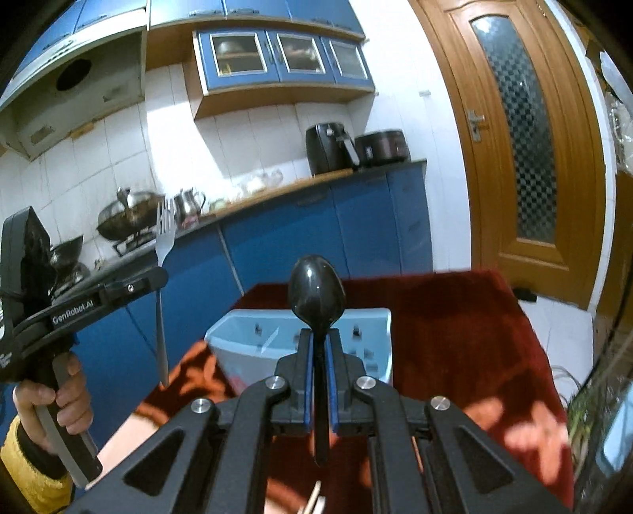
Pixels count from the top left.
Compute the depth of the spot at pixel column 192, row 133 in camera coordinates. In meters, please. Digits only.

0.97

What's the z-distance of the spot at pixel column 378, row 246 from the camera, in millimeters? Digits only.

1169

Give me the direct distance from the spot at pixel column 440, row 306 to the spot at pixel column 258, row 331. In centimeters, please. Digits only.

28

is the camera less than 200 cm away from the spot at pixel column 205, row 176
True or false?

true

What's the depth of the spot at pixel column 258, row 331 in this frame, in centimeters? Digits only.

28

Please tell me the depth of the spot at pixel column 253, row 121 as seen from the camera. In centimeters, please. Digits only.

114

